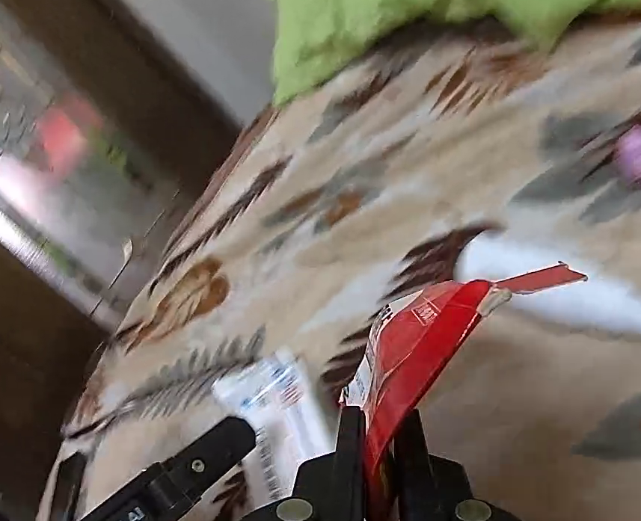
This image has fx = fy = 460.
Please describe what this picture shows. A black gripper holds a red packet above a beige fabric with a leaf and feather pattern, on which a white packet lies, with a bright green fabric item at the top.
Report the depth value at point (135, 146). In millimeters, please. 946 millimeters
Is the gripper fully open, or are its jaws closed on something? The gripper's jaws are closed on an object.
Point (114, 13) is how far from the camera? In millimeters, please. 898 millimeters
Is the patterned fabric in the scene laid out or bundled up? The patterned fabric is laid out across the surface.
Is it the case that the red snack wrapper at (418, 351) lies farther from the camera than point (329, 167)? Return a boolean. false
